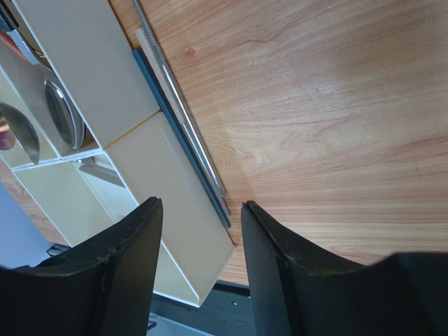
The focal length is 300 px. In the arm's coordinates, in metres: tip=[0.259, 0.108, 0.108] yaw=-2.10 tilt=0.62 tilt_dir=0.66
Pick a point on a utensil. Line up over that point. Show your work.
Utensil: pixel (66, 116)
Going straight down, the gripper lands at: (276, 120)
Gap right in the image: about -0.153 m
Gap up in the image: about -0.011 m
Image right, in the arm's axes = (cos(yaw), sin(yaw)) = (cos(-2.10), sin(-2.10)) = (-0.505, -0.863)
Image up, in the arm's axes = (-sin(yaw), cos(yaw)) = (0.863, -0.505)
Move = gap right * image right + gap up * image up = -0.153 * (-0.505, -0.863) + (-0.011) * (0.863, -0.505) = (0.068, 0.138) m
Target = tip + move = (0.259, 0.108) + (0.068, 0.138) = (0.327, 0.246) m
Distance to move = sqrt(0.068^2 + 0.138^2) = 0.154 m
Lined up before moving (within 0.02 m)? 0.154 >= 0.02, so no
